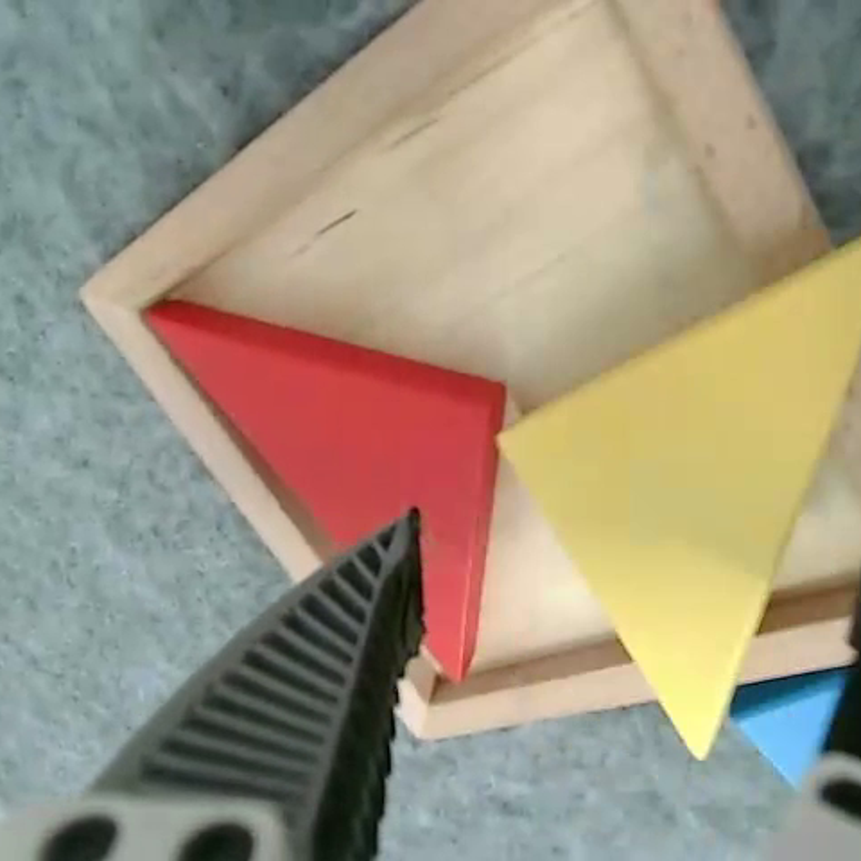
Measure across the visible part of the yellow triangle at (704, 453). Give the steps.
Actual span ≈ 3.8 cm
Endpoints: (558, 398), (806, 492)
Span in pixels = √((806 − 558)² + (492 − 398)²) = 265 px
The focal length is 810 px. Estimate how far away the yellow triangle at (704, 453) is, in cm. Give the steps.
Depth = focal length × actual span / span in pixels = 810 × 3.8 / 265 = 11.6 cm
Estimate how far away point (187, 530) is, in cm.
19.3
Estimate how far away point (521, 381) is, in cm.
14.1
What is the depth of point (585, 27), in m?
0.112
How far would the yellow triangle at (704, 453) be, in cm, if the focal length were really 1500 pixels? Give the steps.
Depth = focal length × actual span / span in pixels = 1500 × 3.8 / 265 = 21.5 cm
